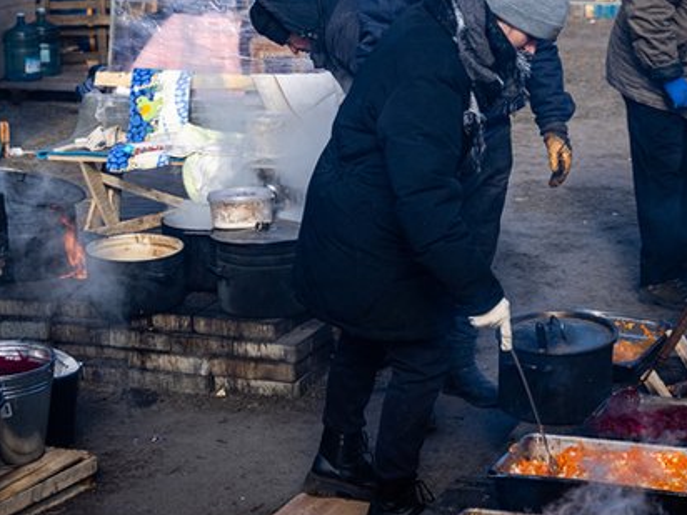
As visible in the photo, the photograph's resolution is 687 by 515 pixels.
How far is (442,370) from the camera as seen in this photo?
5.45 m

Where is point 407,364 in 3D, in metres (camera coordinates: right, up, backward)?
(0.25, -0.41, -5.38)

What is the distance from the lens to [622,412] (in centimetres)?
558

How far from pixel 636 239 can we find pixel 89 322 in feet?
14.2

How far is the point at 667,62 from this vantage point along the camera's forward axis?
312 inches

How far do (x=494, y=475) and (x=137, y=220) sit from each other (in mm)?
4523

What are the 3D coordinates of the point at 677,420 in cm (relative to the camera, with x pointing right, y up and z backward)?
(134, -66, -553)

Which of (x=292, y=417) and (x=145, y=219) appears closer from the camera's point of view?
(x=292, y=417)

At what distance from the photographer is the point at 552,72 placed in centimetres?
713

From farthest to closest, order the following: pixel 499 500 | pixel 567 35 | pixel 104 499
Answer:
pixel 567 35, pixel 104 499, pixel 499 500

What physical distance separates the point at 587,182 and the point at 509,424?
17.9ft

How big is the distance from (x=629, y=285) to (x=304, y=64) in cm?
344

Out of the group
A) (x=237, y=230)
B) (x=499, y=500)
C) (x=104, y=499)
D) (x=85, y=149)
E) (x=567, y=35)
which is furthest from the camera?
(x=567, y=35)

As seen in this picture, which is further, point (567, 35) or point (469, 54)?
point (567, 35)

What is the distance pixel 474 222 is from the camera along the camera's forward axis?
6.92 metres

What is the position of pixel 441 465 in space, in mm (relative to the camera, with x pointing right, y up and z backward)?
(449, -956, -6375)

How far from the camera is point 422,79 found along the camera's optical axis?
195 inches

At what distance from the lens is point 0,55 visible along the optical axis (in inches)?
660

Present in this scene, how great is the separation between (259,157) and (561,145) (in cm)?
258

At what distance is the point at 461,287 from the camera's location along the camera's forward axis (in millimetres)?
4983

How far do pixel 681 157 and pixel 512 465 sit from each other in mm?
3872

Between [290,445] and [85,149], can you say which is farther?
[85,149]

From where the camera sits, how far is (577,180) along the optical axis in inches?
472
